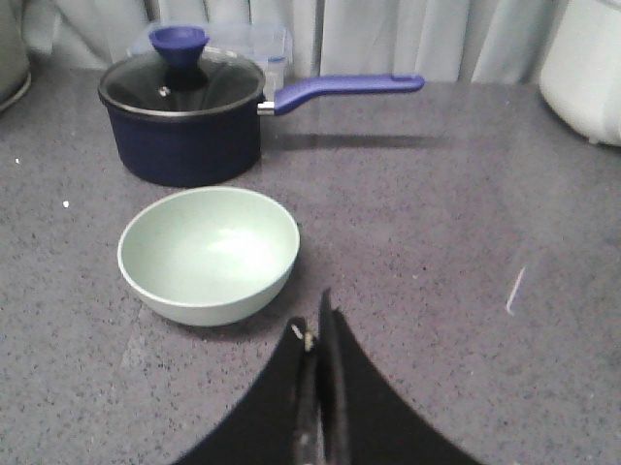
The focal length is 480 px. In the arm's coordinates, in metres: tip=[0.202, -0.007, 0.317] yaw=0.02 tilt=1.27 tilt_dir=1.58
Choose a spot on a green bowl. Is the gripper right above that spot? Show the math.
Green bowl: pixel (209, 252)
Spot straight below the gripper: below the image
Offset right in the image: about -0.092 m
Offset up in the image: about 0.245 m
Image right, in the arm's axes = (cos(yaw), sin(yaw)) = (cos(0.02), sin(0.02)) = (1.000, 0.020)
Image up, in the arm's axes = (-sin(yaw), cos(yaw)) = (-0.020, 1.000)
Move = offset right * image right + offset up * image up = -0.092 * (1.000, 0.020) + 0.245 * (-0.020, 1.000) = (-0.097, 0.243) m
Target = tip + move = (0.202, -0.007) + (-0.097, 0.243) = (0.105, 0.236) m
Distance to move = sqrt((-0.097)^2 + 0.243^2) = 0.262 m
Lined up (within 0.02 m)? 0.262 >= 0.02, so no
